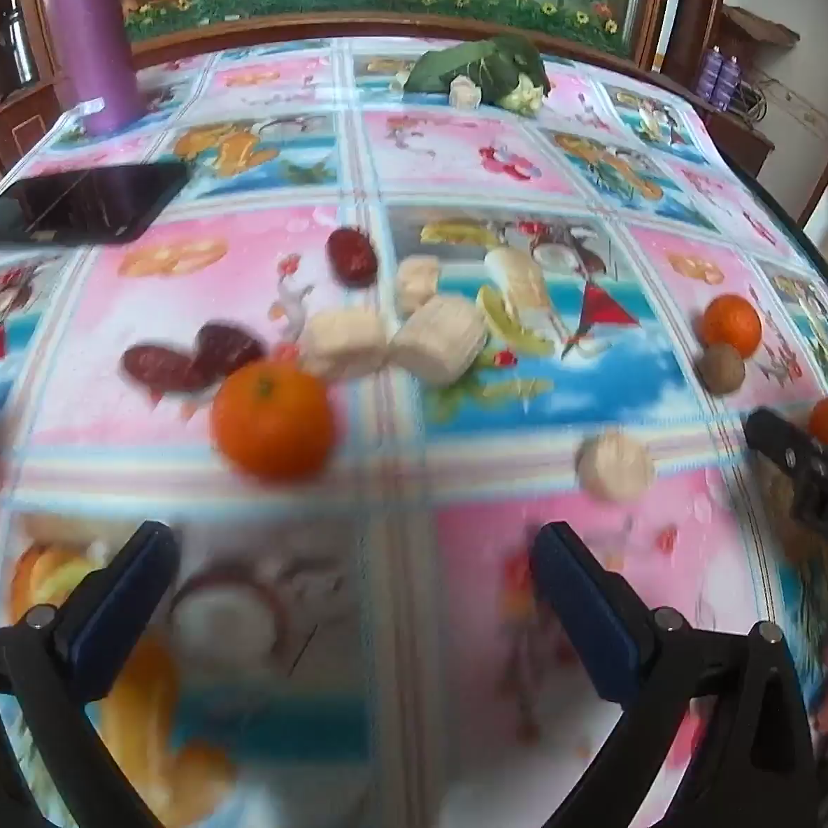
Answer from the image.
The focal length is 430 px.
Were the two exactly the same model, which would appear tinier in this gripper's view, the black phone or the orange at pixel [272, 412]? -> the black phone
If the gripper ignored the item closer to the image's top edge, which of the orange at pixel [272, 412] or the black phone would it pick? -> the orange
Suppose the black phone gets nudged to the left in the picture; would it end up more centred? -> no
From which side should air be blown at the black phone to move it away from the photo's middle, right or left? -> right
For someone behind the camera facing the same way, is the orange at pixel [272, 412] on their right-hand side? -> no
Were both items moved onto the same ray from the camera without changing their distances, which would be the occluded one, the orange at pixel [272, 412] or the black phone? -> the black phone
